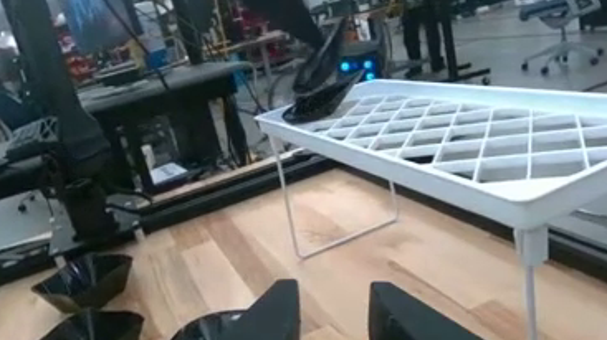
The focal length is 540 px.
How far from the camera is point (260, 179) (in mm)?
772

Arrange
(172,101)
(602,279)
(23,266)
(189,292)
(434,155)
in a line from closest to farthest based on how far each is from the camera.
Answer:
1. (434,155)
2. (602,279)
3. (189,292)
4. (23,266)
5. (172,101)

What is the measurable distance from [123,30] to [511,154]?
999 mm

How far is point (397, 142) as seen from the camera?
365 millimetres

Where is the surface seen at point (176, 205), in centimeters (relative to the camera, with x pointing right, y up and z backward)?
(-17.7, -5.0, -73.7)

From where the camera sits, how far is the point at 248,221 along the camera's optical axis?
669 millimetres

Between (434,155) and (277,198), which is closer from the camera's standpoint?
(434,155)

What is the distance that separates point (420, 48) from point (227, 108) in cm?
310.7

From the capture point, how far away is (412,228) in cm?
56.4

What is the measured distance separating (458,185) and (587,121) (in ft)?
0.393

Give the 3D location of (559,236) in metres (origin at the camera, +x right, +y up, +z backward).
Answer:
(0.218, -0.058, -0.460)

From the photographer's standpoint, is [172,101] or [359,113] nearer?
[359,113]

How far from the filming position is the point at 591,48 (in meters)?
4.411

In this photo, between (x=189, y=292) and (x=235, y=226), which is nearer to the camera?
(x=189, y=292)

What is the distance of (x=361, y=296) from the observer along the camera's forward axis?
46.2cm

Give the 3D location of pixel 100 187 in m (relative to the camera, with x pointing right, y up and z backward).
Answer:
(-0.262, -0.023, -0.679)

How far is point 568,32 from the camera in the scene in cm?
450.6

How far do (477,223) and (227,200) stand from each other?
34.3 centimetres

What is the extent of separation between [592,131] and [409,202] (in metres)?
0.334

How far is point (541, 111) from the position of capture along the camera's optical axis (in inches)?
13.97

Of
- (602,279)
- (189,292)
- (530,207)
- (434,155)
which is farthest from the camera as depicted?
(189,292)

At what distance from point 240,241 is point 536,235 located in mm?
429

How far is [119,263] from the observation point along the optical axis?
571 mm
